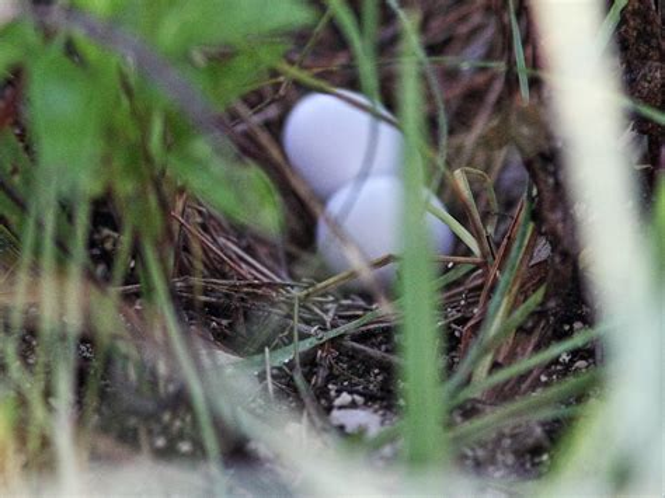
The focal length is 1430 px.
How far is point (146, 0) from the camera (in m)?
0.315
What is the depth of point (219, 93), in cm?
34.0
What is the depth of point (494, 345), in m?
0.321
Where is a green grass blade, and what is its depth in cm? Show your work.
Location: (417, 288)
Endpoints: (413, 27), (425, 460)
Size in pixels = sqrt((425 - 413)^2 + (460 - 27)^2) = 433 px
Real size: about 7.5 cm
Distance from the camera = focal length * real size / size in pixels = 1430 * 7.5 / 433 = 24.8 cm
